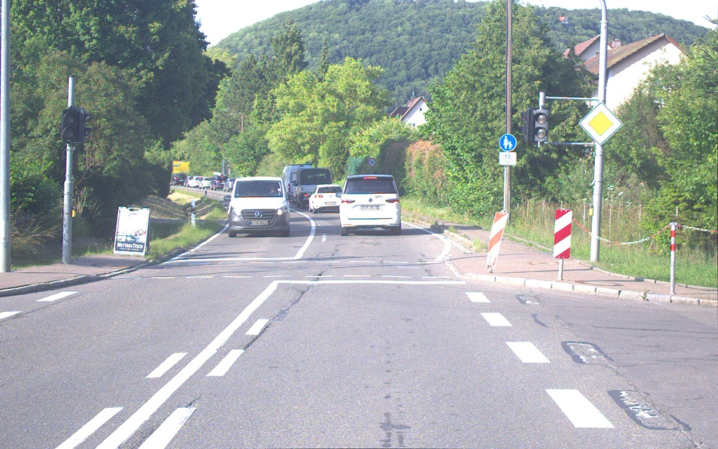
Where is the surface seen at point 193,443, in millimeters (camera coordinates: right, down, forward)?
(-984, 1337, 7704)

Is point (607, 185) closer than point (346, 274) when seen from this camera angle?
No

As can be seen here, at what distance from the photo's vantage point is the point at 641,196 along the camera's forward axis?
115ft

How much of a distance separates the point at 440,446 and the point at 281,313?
8271 millimetres

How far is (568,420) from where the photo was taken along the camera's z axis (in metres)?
8.50

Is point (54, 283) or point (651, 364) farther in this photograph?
point (54, 283)

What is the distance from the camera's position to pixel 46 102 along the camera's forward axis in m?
41.4

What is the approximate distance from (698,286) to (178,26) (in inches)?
1906

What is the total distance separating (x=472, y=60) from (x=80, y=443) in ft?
142

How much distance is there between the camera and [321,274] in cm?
2262

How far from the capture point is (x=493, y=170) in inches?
1971

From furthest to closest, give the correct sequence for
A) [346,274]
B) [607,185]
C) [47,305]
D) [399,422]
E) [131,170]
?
[131,170], [607,185], [346,274], [47,305], [399,422]

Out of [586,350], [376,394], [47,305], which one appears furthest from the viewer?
[47,305]

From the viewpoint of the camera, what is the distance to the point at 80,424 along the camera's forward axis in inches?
330

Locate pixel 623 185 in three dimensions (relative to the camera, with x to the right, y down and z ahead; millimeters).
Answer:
(7843, -1016, 37602)

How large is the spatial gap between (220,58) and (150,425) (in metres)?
67.0

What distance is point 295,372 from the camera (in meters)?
10.7

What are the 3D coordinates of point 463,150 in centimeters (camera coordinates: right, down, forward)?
(430, -279, 5181)

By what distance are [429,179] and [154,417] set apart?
57506mm

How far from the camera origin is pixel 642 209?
112 feet

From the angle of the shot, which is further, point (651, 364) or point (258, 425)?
point (651, 364)

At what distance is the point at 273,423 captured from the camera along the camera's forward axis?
8.39m

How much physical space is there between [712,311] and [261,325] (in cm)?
655
